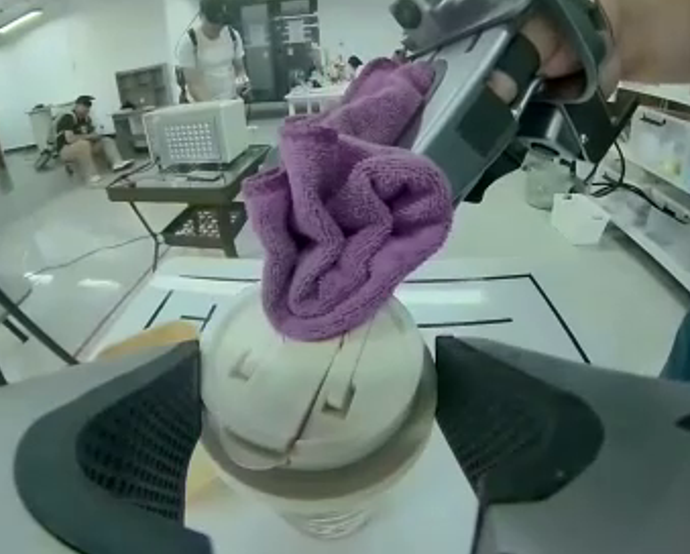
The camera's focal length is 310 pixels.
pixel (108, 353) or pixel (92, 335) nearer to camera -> pixel (108, 353)
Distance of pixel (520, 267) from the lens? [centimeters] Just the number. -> 45
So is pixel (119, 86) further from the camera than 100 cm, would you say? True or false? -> True.
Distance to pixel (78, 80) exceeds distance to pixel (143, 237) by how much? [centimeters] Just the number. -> 113
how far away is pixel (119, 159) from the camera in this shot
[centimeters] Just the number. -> 357
